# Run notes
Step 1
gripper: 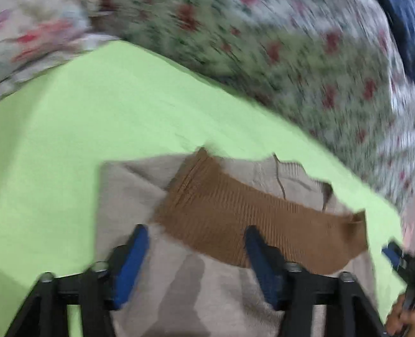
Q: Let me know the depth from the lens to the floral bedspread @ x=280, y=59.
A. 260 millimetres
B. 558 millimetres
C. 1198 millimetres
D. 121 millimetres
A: A
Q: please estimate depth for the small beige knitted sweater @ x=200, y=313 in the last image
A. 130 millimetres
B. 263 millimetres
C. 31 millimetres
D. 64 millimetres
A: A
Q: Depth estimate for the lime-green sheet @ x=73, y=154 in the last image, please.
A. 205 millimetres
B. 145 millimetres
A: B
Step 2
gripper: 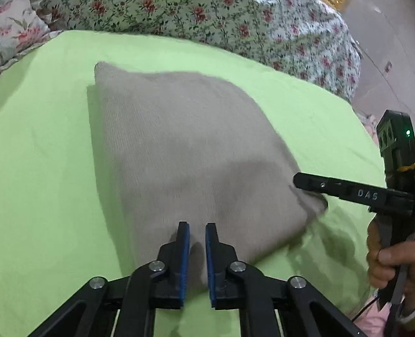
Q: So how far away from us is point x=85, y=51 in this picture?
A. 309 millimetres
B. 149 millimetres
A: A
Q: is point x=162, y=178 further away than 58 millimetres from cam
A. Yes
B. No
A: A
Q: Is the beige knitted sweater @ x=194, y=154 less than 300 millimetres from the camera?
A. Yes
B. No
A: A
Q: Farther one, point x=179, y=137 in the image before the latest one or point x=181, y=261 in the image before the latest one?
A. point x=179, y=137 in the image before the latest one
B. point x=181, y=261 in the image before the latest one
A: A
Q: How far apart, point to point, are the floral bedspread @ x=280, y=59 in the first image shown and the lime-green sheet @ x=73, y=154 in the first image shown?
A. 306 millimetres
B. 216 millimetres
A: A
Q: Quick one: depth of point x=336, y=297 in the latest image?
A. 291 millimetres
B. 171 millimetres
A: B
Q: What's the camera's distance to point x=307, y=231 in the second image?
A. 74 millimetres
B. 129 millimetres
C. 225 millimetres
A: C
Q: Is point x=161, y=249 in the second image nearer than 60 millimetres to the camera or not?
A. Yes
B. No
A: B
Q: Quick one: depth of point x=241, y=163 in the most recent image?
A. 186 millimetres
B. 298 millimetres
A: A
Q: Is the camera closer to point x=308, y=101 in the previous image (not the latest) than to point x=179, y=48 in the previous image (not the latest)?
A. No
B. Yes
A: A
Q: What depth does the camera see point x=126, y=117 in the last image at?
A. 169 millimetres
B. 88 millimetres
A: A
